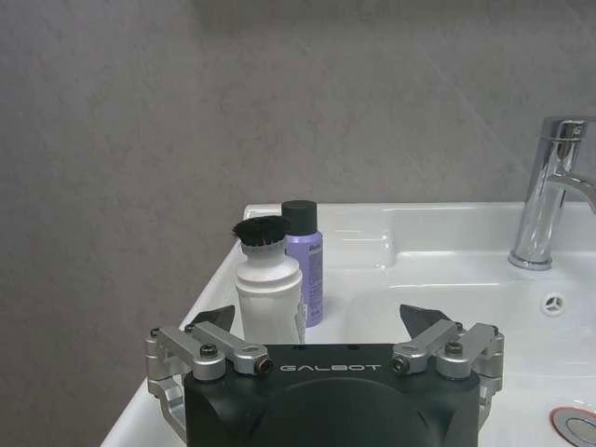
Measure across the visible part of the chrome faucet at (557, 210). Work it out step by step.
Real size ~ 18.9 cm
Edge pixels: (543, 269), (582, 115)
Size in pixels = sqrt((582 - 543)**2 + (269 - 115)**2) = 159 px
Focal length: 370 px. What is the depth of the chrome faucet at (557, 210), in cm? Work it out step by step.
Distance = focal length * real size / size in pixels = 370 * 18.9 / 159 = 44.0 cm
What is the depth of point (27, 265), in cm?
60.9
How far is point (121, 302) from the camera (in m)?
0.621
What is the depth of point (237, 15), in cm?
46.7
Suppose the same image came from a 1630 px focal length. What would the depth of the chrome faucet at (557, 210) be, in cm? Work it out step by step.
Distance = focal length * real size / size in pixels = 1630 * 18.9 / 159 = 193.8 cm
